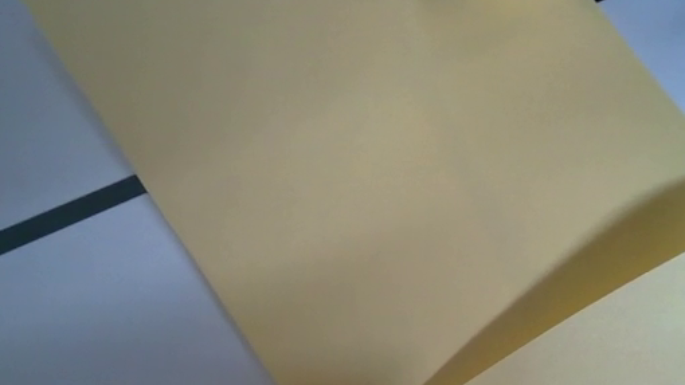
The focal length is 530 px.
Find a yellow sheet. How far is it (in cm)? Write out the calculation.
Pixel: (406, 175)
Edge pixels: (256, 351), (653, 82)
Size in the image = sqrt((653 - 256)**2 + (351 - 82)**2) = 480 px
Physical size ~ 9.8 cm
Distance from the camera = focal length * physical size / size in the image = 530 * 9.8 / 480 = 10.8 cm
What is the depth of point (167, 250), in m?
0.094
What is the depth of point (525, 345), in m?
0.103
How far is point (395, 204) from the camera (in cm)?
10.1
